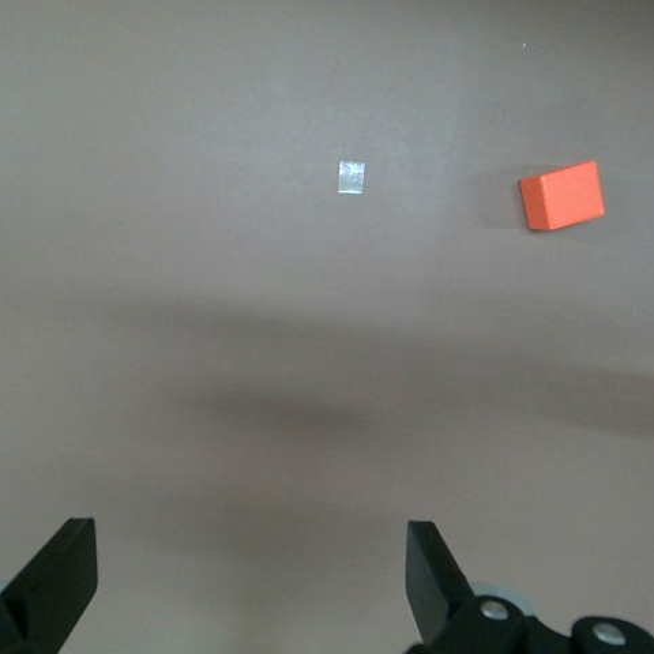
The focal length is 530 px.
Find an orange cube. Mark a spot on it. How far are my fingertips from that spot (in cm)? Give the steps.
Where the fingertips would meet: at (253, 532), depth ~ 16.4 cm
Orange cube: at (564, 196), depth ~ 46.4 cm
Forward = object depth - fingertip depth = 46.4 - 16.4 = 30.0 cm
Right of the fingertips ~ 25.7 cm
Down from the fingertips ~ -18.3 cm
Straight-line distance = sqrt(forward**2 + right**2 + down**2) = sqrt(30.0**2 + 25.7**2 + (-18.3)**2) = 43.5 cm
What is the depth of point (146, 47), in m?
0.495
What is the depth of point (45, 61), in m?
0.502
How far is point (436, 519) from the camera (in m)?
0.582
